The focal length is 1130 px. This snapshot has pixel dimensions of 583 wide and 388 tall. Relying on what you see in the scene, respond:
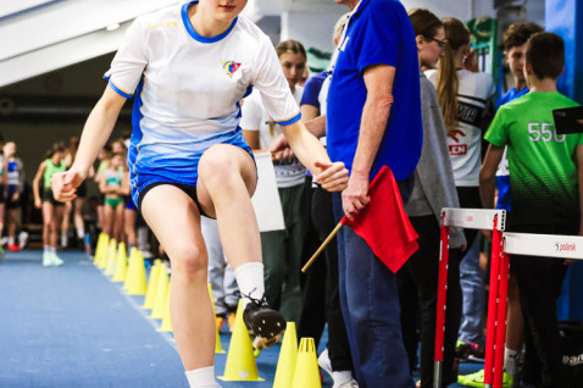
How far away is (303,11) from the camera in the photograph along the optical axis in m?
15.4

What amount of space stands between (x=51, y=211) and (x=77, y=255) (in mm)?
1529

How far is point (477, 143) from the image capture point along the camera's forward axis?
20.2 ft

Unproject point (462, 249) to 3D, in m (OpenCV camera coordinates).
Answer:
(0.75, 0.25, 5.07)

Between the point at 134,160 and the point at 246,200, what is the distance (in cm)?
51

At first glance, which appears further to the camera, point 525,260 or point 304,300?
point 304,300

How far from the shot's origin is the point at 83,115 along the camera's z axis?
26.9 meters

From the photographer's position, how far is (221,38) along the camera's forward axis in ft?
12.5

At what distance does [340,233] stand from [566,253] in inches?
43.8

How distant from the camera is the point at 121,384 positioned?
580 centimetres

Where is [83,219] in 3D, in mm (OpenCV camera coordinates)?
(-4072, 488, 21820)

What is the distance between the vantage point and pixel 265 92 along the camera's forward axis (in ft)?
12.8

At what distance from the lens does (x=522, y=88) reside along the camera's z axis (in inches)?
249

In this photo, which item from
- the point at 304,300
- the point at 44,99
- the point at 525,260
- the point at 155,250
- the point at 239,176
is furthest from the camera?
the point at 44,99

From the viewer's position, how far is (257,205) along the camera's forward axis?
6.54 metres

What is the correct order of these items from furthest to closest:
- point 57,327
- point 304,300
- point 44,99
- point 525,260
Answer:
point 44,99 → point 57,327 → point 304,300 → point 525,260

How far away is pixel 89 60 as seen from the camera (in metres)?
28.1

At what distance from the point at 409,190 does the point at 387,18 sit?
2.33 ft

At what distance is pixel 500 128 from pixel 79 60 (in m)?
19.0

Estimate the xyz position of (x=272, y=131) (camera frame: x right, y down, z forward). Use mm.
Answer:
(-122, -396, 7132)

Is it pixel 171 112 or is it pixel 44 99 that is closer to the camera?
pixel 171 112

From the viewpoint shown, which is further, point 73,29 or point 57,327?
point 73,29

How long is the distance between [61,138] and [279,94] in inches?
922
